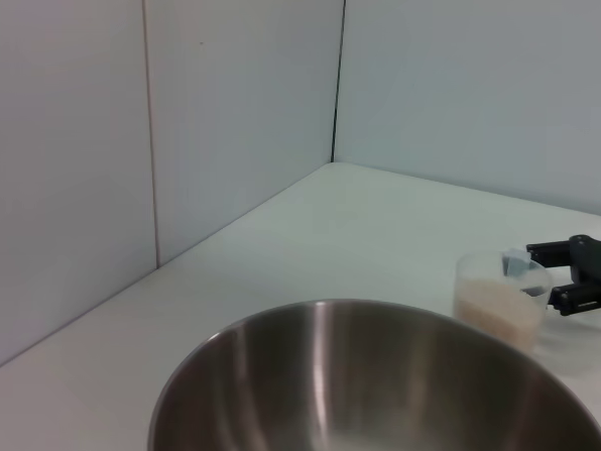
viewer distance to the spot at 390,408: 0.401 m
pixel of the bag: no bag in this image
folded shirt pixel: no folded shirt in view
further back: the spot at 419,423 or the spot at 354,35: the spot at 354,35
the bowl near 384,382 z distance from camera: 0.402 m
farther object (the spot at 224,57 | the cup): the spot at 224,57
